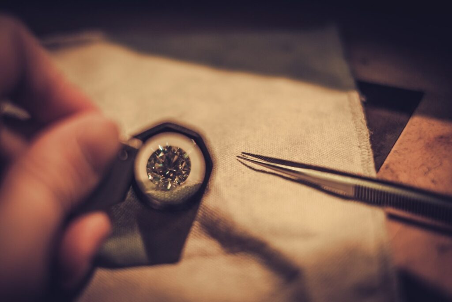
the depth at the loupe lens at (169, 170) in cm? Round it. Answer in a sentence.
In this image, the depth of the loupe lens at (169, 170) is roughly 10 cm.

how far apart the black loupe frame at (206, 158) and the loupe handle at (111, 183)
[cm] Round it. Answer in a sentence.
The segment joining the black loupe frame at (206, 158) and the loupe handle at (111, 183) has a length of 3 cm.

What's the distance between the surface at (435, 255) and the loupe lens at (169, 170) in cm? Round it. Answer in a sentence.
The loupe lens at (169, 170) lies at a distance from the surface at (435, 255) of about 7 cm.

